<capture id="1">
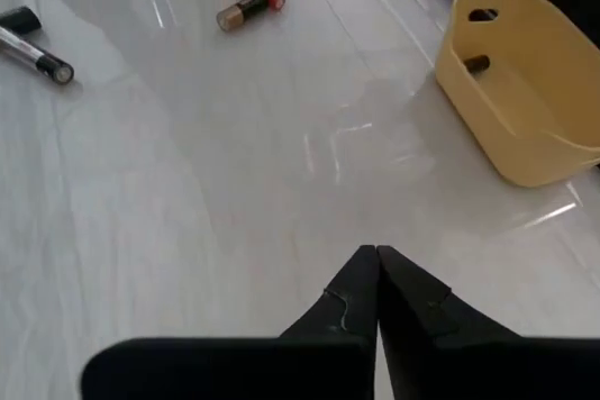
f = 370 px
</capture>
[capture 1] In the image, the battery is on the left.
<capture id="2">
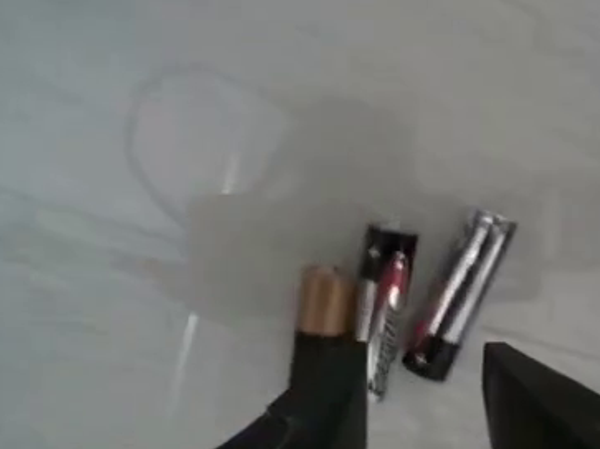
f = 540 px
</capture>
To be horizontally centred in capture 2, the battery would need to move left.
